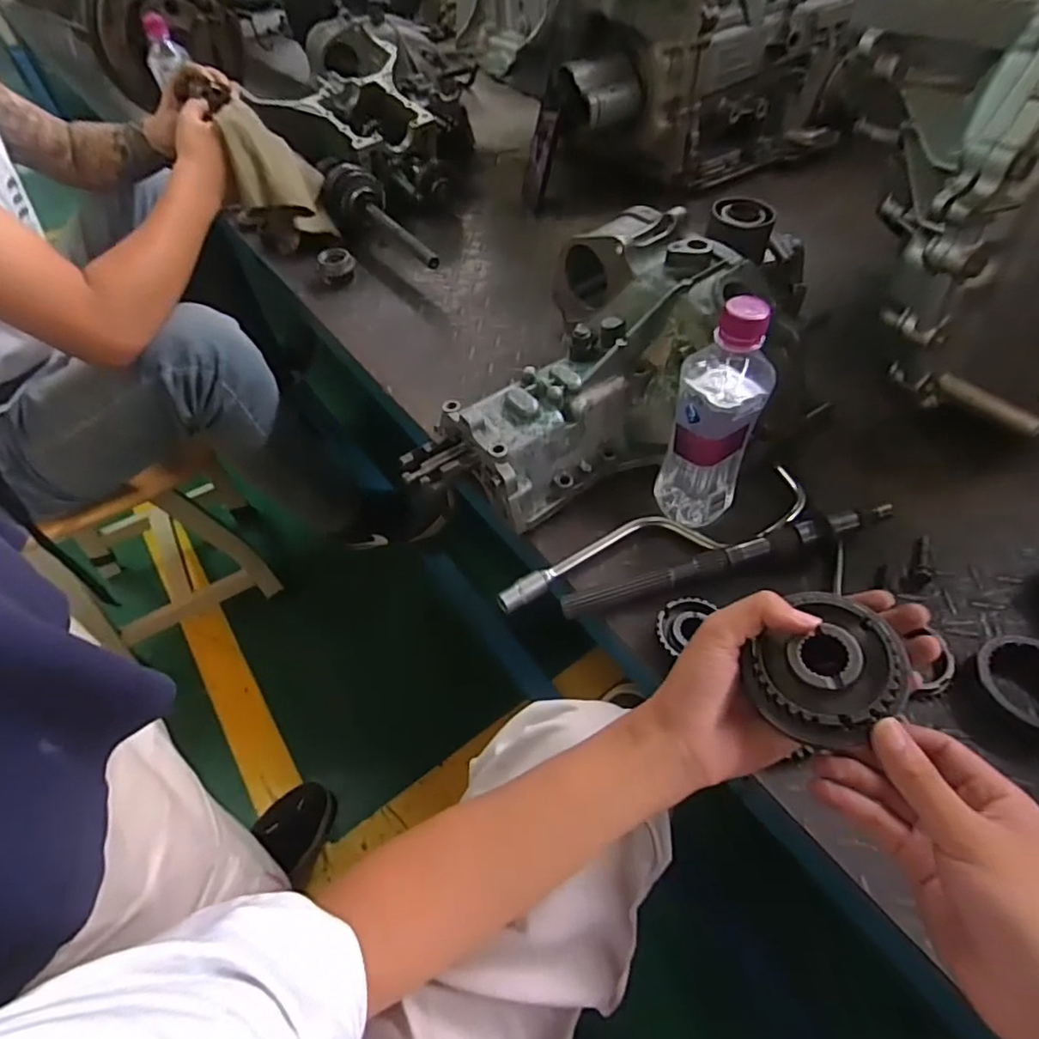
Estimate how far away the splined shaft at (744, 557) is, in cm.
49.4
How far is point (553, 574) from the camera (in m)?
0.504
